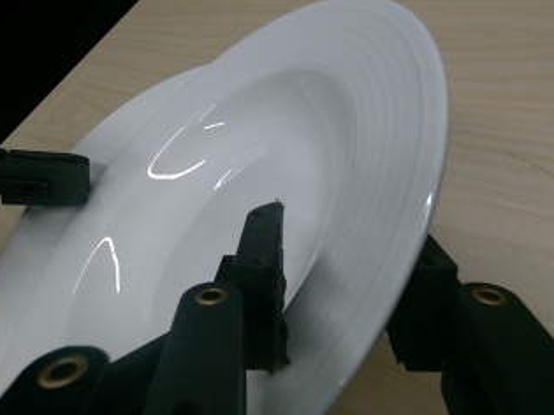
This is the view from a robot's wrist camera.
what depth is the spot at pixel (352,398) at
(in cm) 15.1 cm
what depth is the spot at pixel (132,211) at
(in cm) 21.0 cm
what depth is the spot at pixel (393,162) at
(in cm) 8.9 cm
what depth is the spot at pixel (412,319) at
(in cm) 7.6 cm
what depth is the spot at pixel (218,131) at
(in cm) 20.6 cm
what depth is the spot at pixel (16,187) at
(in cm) 20.2 cm
